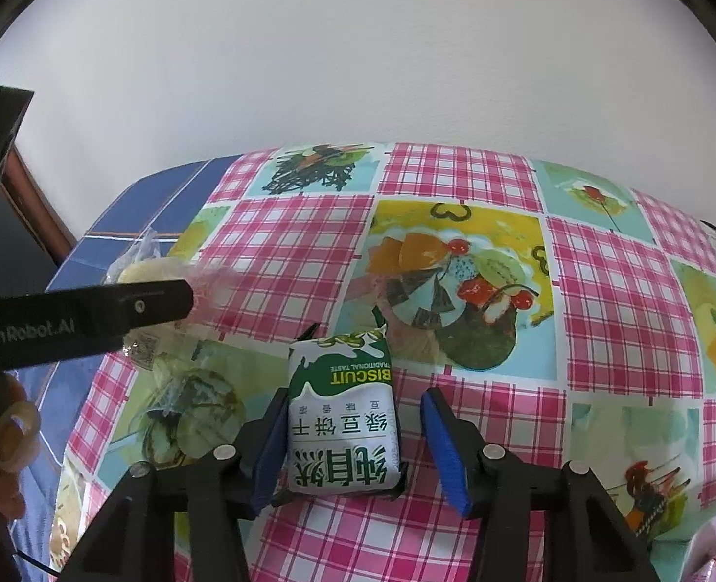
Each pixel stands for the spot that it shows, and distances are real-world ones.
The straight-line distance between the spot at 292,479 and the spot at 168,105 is 44.7 cm.
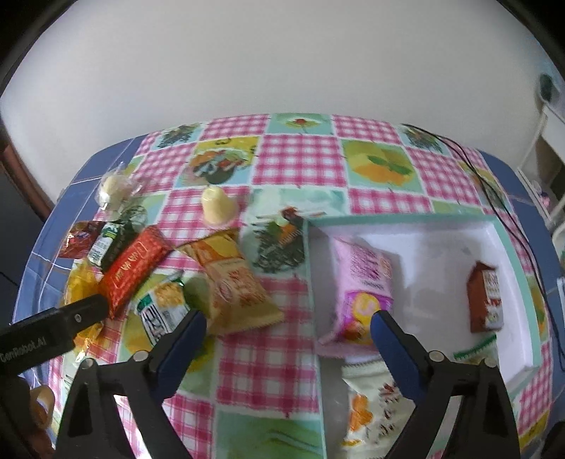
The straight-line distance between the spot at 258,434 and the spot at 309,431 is 4.2 cm.
